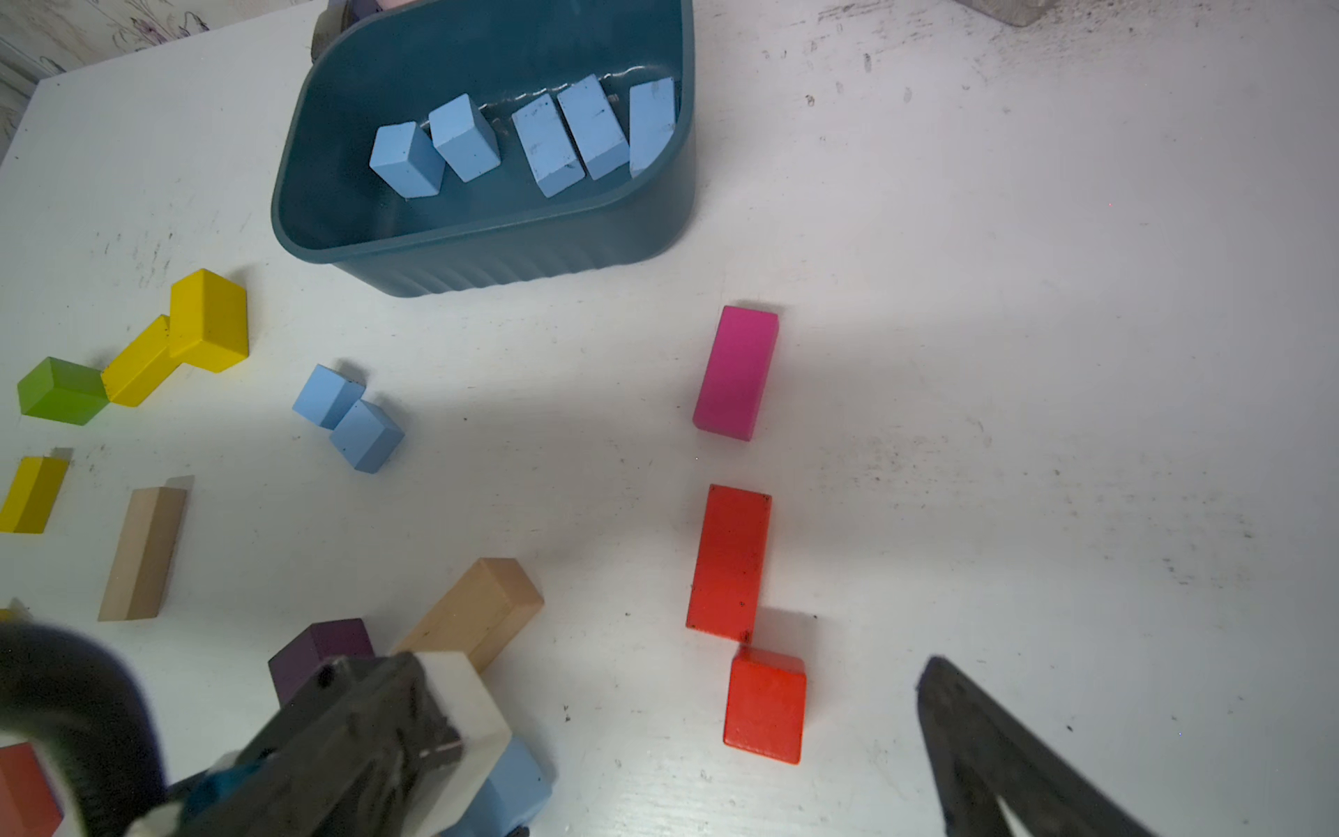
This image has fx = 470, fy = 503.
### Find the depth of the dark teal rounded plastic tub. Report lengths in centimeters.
I'd estimate 30.7 cm.

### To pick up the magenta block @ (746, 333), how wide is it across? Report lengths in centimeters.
Roughly 2.9 cm.

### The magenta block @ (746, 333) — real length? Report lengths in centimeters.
Best guess, 6.2 cm.

